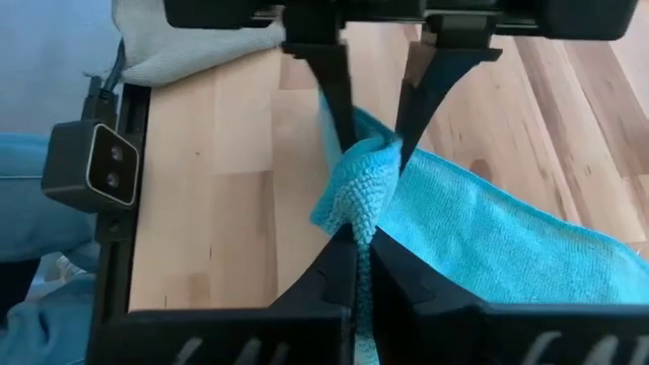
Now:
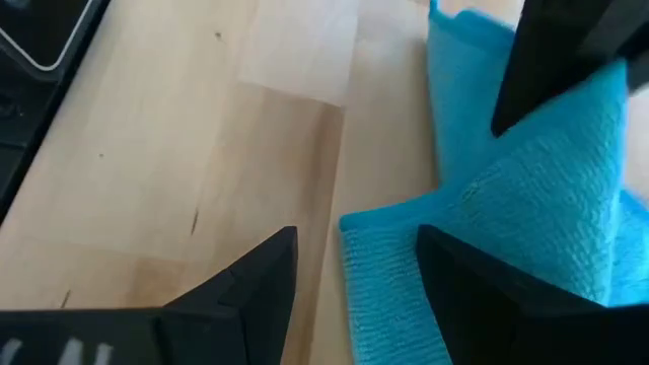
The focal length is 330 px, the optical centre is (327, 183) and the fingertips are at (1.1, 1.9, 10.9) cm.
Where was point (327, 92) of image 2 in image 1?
[262, 164]
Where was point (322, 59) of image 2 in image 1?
[256, 146]
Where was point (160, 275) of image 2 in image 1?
[200, 281]
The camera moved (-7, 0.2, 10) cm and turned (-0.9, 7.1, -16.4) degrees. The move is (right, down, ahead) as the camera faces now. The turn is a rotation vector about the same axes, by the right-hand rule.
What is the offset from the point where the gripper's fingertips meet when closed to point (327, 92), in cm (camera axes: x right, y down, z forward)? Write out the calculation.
Same point in image 1: (262, 164)
Lens distortion: small
Corrected for the turn = (262, 164) rotated by (0.9, -7.1, 16.4) degrees = (228, 134)
Parallax in x = 228 - 327 = -99 px
Pixels from centre = 228 - 327 = -99 px
Depth = (focal length × move right - pixels from centre × move ahead) / parallax = (330 × (-7) - (-99) × 10) / (-99) = (-2310 - (-990)) / (-99) = -1320 / (-99) = 13.3 cm
Right of the camera = (x - centre x) × depth / focal length = (327 - 327) × 13.3 / 330 = 0.0 cm
Down from the camera = (y - centre y) × depth / focal length = (92 - 183) × 13.3 / 330 = -3.7 cm
From the fingertips = (right, down, depth) - fingertips = (0.0, -3.7, 13.3) - (1.1, 1.9, 10.9) = (-1.1, -5.6, 2.4) cm
Between the fingers? no
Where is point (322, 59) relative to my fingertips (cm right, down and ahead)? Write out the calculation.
Same point in image 1: (256, 146)
Lens distortion: small
Corrected for the turn = (256, 146) rotated by (0.9, -7.1, 16.4) degrees = (227, 114)
Parallax in x = 227 - 322 = -95 px
Pixels from centre = 227 - 327 = -100 px
Depth = (focal length × move right - pixels from centre × move ahead) / parallax = (330 × (-7) - (-100) × 10) / (-95) = (-2310 - (-1000)) / (-95) = -1310 / (-95) = 13.8 cm
Right of the camera = (x - centre x) × depth / focal length = (322 - 327) × 13.8 / 330 = -0.2 cm
Down from the camera = (y - centre y) × depth / focal length = (59 - 183) × 13.8 / 330 = -5.2 cm
From the fingertips = (right, down, depth) - fingertips = (-0.2, -5.2, 13.8) - (1.1, 1.9, 10.9) = (-1.3, -7.1, 2.9) cm
Between the fingers? no
